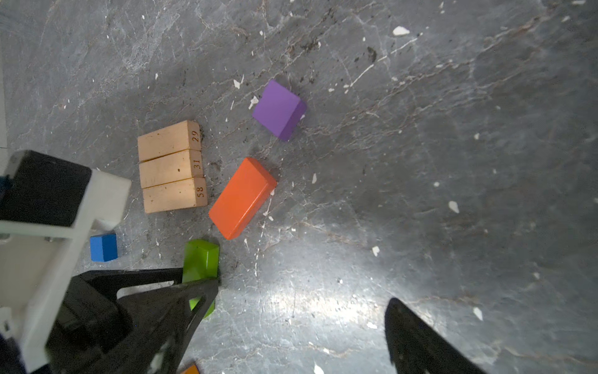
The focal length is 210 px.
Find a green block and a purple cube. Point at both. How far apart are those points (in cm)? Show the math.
Green block: pixel (200, 264), depth ≈ 18.6 cm
Purple cube: pixel (281, 108), depth ≈ 14.9 cm
Difference across the image ≈ 13.7 cm
Depth difference = 18.6 - 14.9 = 3.7 cm
Straight-line distance = √(difference across the image² + depth difference²) = √(13.7² + 3.7²) = 14.2 cm
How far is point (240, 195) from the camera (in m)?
0.166
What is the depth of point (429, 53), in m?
0.124
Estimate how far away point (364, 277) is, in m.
0.142
